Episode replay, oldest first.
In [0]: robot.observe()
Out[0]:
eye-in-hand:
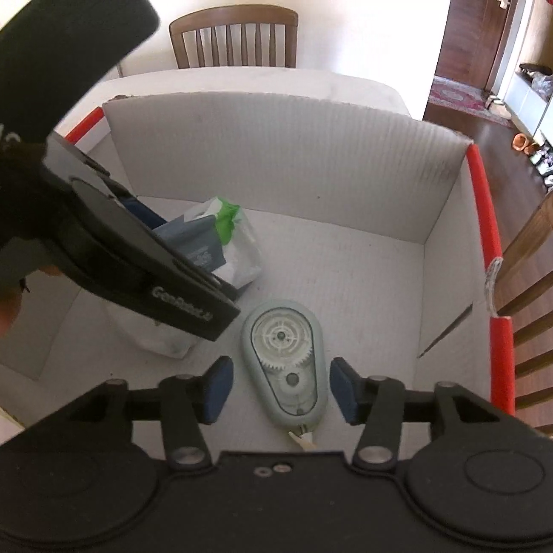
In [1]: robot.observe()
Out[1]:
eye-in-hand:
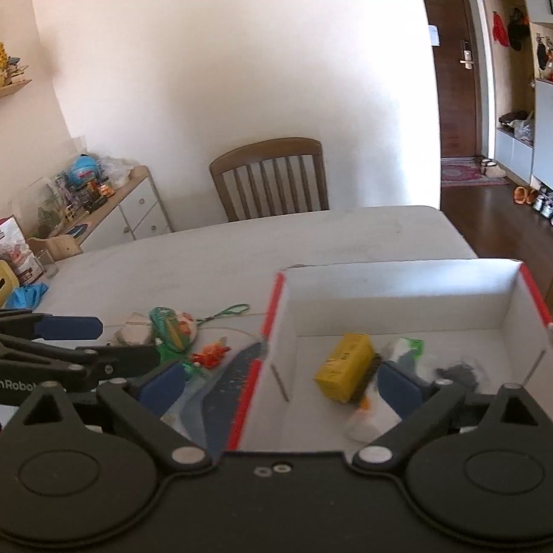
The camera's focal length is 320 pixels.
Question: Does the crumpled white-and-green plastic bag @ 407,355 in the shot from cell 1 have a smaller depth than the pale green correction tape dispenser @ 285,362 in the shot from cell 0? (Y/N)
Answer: N

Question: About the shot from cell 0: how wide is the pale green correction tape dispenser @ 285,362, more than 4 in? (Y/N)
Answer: N

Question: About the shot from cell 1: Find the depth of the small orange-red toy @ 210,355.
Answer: 15.8 in

